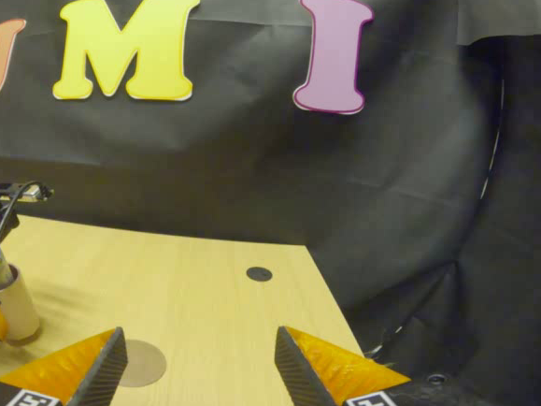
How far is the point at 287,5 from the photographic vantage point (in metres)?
0.511

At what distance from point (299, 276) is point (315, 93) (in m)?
0.419

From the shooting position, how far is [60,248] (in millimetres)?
470

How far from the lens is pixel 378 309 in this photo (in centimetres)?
82.6

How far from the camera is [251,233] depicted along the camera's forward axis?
27.91 inches

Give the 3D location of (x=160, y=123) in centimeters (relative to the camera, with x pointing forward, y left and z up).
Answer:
(57.7, 22.6, 19.3)

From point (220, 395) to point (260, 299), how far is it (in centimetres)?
21.9

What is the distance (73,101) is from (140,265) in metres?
0.445

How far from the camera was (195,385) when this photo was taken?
0.281m

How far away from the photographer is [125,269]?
47.2cm

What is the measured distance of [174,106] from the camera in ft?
1.862

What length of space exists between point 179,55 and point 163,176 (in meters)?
0.303

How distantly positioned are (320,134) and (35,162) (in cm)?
66.6

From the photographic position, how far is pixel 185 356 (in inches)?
12.71

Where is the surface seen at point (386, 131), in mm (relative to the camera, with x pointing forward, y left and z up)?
(630, -270, 179)

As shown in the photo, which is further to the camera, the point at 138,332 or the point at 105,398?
the point at 138,332

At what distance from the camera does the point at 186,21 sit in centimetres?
50.4

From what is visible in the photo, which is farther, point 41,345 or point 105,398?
point 41,345

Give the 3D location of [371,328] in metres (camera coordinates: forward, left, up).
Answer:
(0.867, -0.352, -0.456)

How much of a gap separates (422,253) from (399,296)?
0.167 metres

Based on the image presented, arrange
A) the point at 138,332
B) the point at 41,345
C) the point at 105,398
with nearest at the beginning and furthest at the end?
1. the point at 105,398
2. the point at 41,345
3. the point at 138,332

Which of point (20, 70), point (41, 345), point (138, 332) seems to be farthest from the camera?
point (20, 70)
